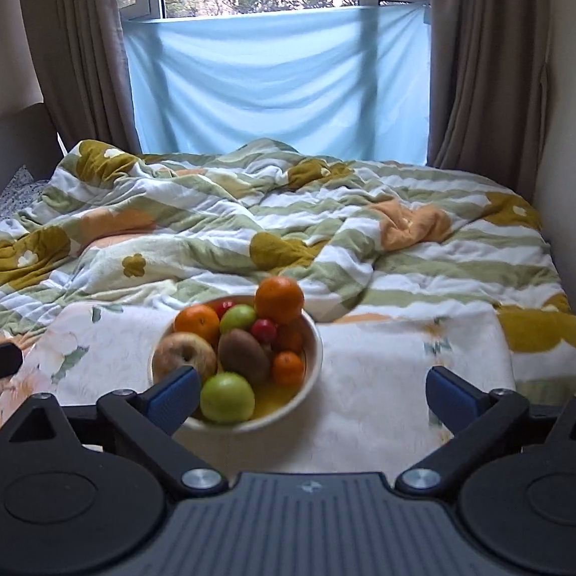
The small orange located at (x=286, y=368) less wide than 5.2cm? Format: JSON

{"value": true}

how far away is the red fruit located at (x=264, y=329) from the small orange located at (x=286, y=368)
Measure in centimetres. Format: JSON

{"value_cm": 4.7}

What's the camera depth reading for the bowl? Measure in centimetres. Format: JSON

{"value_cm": 37.7}

